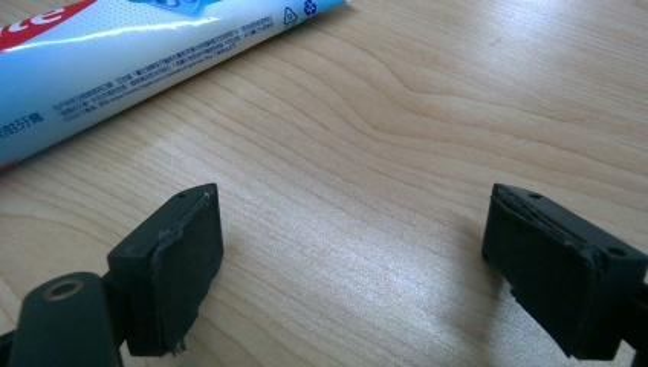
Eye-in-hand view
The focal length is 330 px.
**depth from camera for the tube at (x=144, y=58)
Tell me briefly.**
The tube at (x=144, y=58) has a depth from the camera of 0.116 meters.

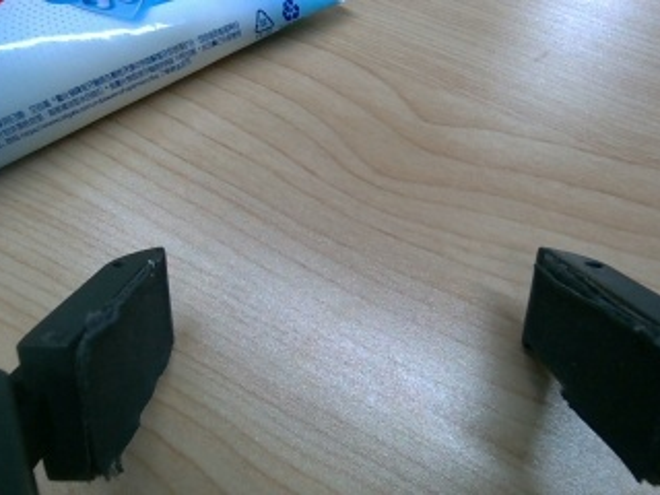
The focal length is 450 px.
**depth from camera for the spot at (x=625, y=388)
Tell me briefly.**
The spot at (x=625, y=388) has a depth from the camera of 0.064 meters.

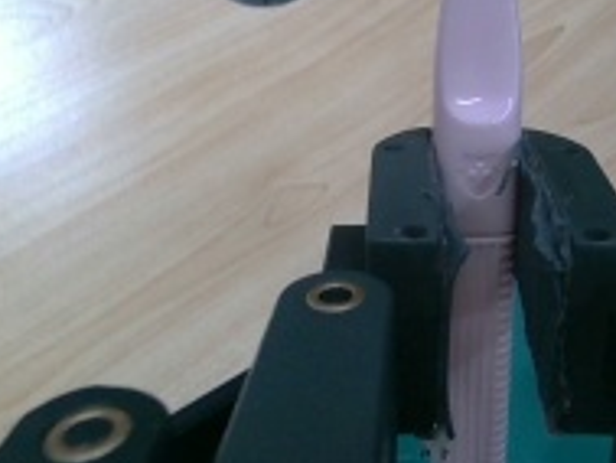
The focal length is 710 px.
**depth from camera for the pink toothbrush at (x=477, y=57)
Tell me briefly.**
The pink toothbrush at (x=477, y=57) has a depth from the camera of 0.087 meters.

